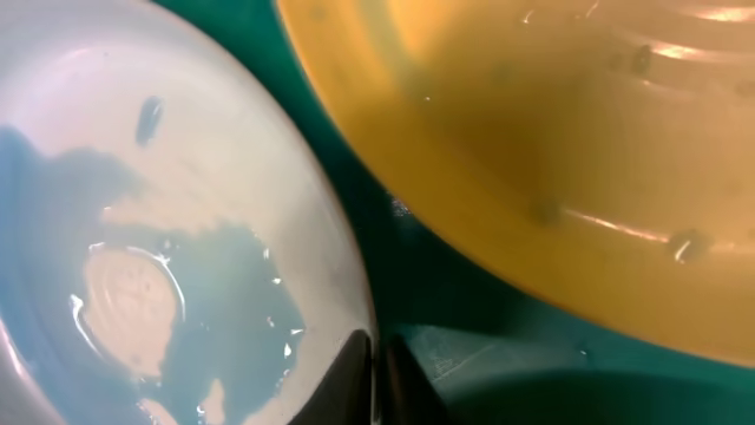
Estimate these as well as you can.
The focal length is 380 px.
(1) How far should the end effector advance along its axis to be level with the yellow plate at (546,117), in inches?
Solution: 0.5 in
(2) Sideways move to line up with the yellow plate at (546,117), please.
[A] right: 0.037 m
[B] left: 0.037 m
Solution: [A]
